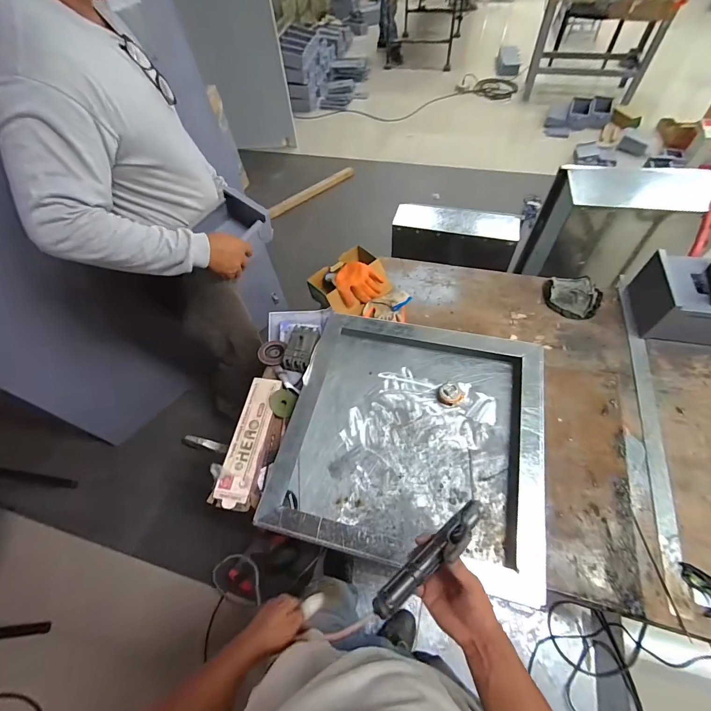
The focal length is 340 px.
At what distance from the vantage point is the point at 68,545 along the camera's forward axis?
5.716ft

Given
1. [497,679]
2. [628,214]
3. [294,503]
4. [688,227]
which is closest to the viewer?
[497,679]

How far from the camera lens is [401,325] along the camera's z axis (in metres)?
1.003

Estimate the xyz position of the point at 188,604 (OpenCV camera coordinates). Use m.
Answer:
(-0.995, 1.480, 2.051)

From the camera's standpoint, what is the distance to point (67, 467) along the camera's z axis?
161.3 centimetres

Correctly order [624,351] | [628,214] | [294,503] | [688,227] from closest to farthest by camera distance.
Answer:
[294,503] < [624,351] < [688,227] < [628,214]

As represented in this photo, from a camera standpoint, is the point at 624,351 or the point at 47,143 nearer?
the point at 47,143

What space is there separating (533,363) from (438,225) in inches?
32.01

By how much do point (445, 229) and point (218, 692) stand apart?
1.508m

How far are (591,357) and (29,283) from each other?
2325mm

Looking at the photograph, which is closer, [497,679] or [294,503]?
[497,679]

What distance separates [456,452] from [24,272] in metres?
2.016

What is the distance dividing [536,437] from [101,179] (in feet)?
3.448

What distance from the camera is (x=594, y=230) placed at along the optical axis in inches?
68.68

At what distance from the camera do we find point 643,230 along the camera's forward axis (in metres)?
1.401

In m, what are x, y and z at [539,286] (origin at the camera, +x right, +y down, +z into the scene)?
(0.601, -0.225, 1.125)

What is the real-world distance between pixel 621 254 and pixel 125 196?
1882 millimetres

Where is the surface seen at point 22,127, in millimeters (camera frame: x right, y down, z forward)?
(-550, -377, 569)

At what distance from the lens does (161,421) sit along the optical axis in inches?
70.32

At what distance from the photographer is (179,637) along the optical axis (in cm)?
197.8

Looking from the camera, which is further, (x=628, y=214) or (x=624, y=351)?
(x=628, y=214)

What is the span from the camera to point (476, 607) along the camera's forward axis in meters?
0.461

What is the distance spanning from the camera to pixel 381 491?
0.831 metres
